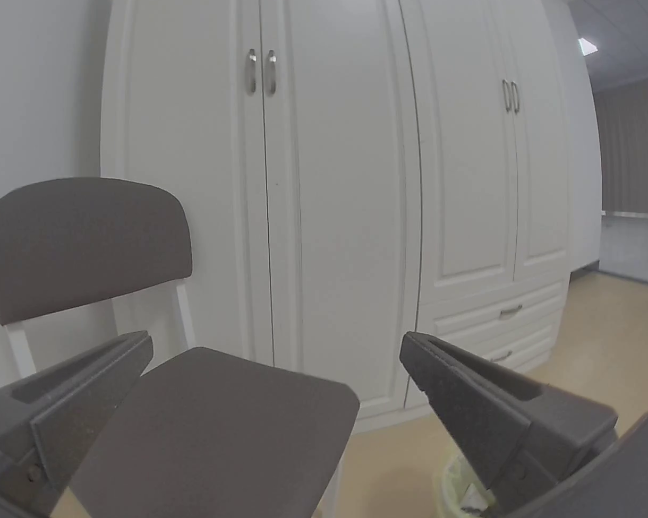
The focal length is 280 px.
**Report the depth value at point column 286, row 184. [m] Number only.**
0.605

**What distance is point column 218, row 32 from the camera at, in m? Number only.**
0.473

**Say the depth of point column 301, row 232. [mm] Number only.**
642

